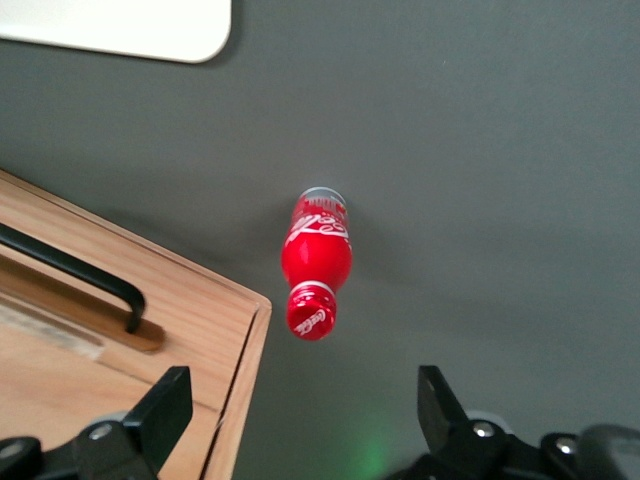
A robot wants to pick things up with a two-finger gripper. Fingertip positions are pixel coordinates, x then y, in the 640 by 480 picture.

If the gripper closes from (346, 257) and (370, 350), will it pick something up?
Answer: No

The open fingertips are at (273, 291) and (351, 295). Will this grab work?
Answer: Yes

